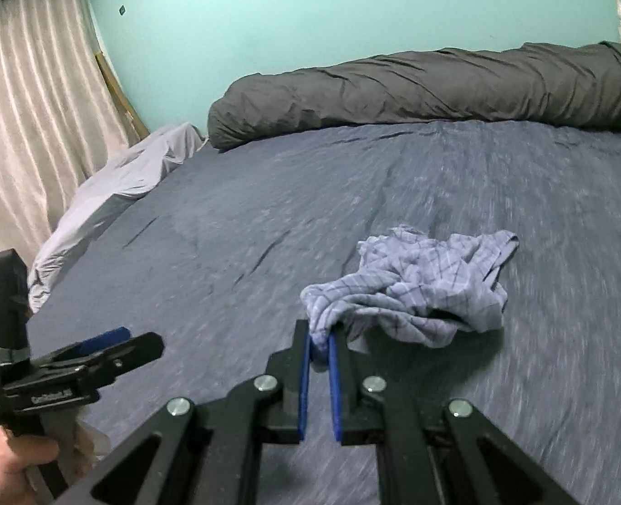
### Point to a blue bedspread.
(227, 242)

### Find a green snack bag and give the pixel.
No green snack bag visible.

